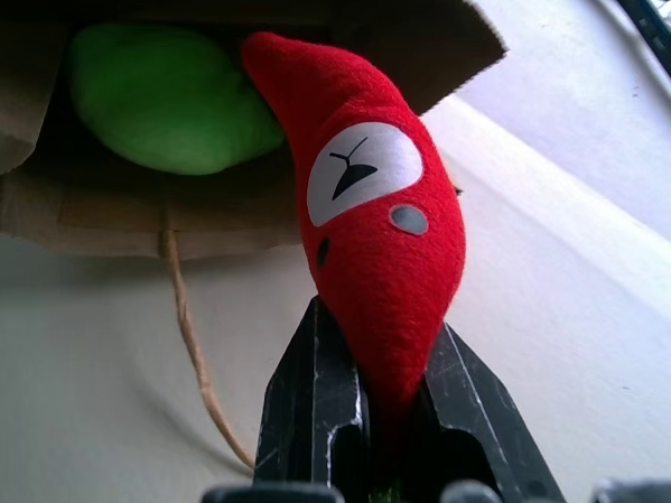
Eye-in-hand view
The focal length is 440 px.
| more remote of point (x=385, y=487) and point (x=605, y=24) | point (x=605, y=24) |
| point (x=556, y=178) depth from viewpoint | 26.3 centimetres |
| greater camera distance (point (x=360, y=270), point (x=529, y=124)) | point (x=529, y=124) |
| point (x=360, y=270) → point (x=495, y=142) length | 23.3 centimetres |
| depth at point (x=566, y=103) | 30.2 centimetres |
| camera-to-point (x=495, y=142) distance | 26.8 centimetres |
